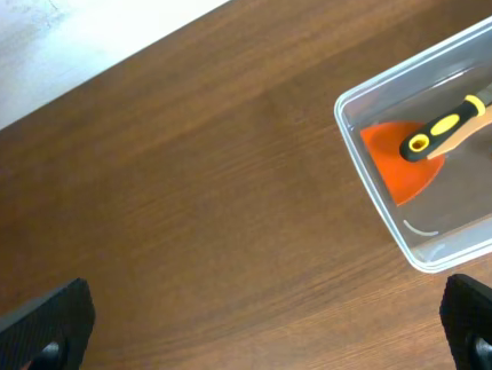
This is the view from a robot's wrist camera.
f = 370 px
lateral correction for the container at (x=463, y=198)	Right.
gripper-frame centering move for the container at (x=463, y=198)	Right: 0.218 metres, down: 0.145 metres.
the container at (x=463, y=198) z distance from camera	0.415 metres.
